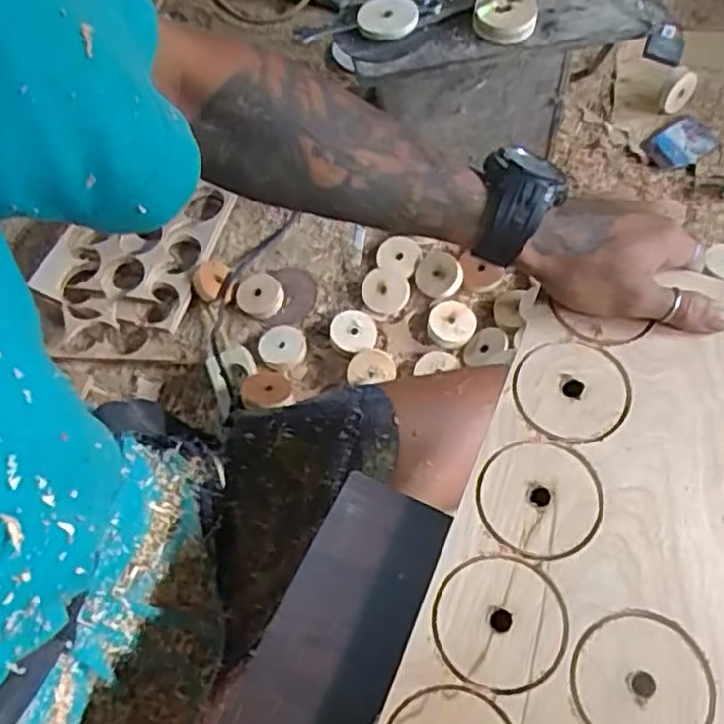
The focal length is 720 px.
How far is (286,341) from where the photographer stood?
100.5cm

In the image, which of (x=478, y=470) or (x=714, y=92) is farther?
(x=714, y=92)

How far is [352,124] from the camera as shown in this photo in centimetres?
39.3

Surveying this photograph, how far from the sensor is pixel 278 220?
3.630 feet

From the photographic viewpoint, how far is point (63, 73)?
0.801 ft

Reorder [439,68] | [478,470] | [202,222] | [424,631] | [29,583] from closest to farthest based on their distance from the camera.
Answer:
[29,583]
[424,631]
[478,470]
[439,68]
[202,222]

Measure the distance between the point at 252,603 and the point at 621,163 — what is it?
3.012ft

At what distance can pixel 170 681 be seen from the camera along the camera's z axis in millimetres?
441

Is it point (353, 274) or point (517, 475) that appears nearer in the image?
point (517, 475)

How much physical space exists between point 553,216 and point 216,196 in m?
0.819

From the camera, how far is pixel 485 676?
342 millimetres

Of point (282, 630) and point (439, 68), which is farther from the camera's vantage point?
point (439, 68)

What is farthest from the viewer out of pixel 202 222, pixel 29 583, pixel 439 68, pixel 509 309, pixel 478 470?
pixel 202 222

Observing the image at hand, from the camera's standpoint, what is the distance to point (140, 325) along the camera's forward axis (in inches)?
40.68

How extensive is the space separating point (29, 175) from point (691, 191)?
1.038 meters

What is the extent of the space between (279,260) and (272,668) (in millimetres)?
797

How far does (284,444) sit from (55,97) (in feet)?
1.114

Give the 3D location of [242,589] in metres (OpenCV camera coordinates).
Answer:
(-0.087, 0.166, 0.524)

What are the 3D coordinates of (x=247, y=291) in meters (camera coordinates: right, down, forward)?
(-0.166, -0.102, 1.050)

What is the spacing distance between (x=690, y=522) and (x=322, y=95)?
0.984 ft

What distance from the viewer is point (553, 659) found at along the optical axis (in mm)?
345

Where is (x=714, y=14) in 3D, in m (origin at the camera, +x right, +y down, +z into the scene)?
(0.665, -0.655, 1.348)

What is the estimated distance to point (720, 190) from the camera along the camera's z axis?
3.447 feet
